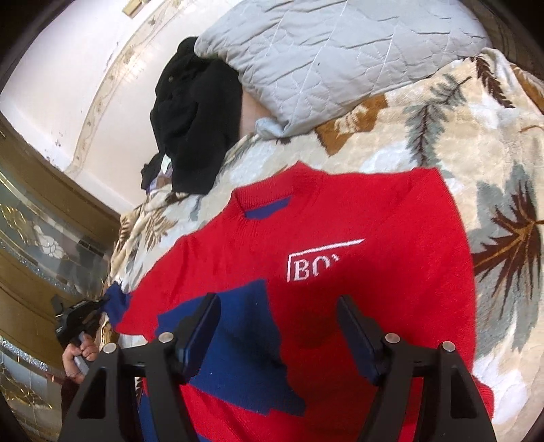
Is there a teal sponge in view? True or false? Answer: False.
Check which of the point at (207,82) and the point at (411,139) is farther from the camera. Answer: point at (207,82)
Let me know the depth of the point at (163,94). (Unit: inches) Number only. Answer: 19.0
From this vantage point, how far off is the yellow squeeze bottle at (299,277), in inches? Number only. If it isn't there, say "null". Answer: null
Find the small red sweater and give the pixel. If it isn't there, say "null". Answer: (357,289)
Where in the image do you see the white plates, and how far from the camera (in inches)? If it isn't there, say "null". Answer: null
